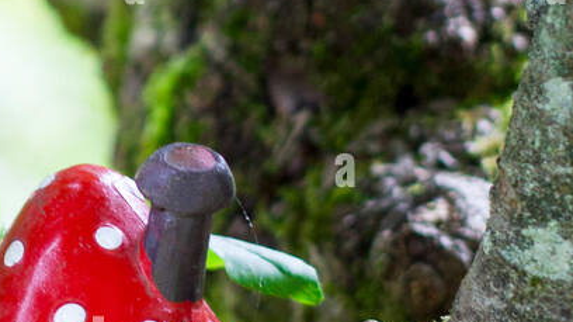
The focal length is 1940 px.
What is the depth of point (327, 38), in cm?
63.2
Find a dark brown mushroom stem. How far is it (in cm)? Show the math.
Location: (183, 214)
Edge pixels: (173, 304), (188, 144)
Size in pixels = sqrt((188 - 173)^2 + (304 - 144)^2) = 161 px
Physical size: about 3.6 cm
Distance from the camera = focal length * physical size / size in pixels = 1940 * 3.6 / 161 = 43.4 cm
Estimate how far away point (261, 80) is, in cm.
64.5
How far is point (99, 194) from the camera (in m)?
0.465
